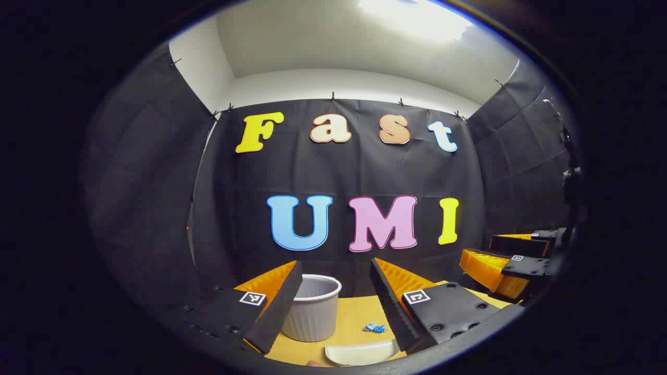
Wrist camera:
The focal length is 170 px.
<question>Is the separation between the spot at (346, 239) and the camera under 1000 mm? Reply YES or NO.</question>
<answer>YES.</answer>
<question>dist the spot at (360, 137) to the spot at (346, 239)? I need it in millimeters. Reply in plain English.</question>
<answer>About 569 mm, straight-line.</answer>
<question>What's the camera's distance to the spot at (258, 222)? I need it in millimeters. Reply in plain English.</question>
<answer>It's roughly 746 mm from the lens.</answer>
<question>The spot at (419, 205) — depth? I need it in millimeters. Reply in plain English.</question>
<answer>Roughly 724 mm.</answer>
<question>What's the depth of the spot at (284, 126) in this frame? I need it in millimeters. Reply in plain English.</question>
<answer>Around 826 mm.</answer>
<question>Guess how far the spot at (410, 265) is from the lens. I need it in millimeters. Reply in plain English.</question>
<answer>The camera is 678 mm from the spot at (410, 265).</answer>
<question>Please report the distance between the lens and the spot at (231, 260). I need it in millimeters. Reply in plain English.</question>
<answer>The depth is 710 mm.</answer>
<question>What's the range from the camera to the spot at (360, 137)? I need it in millimeters. Reply in plain English.</question>
<answer>Roughly 802 mm.</answer>
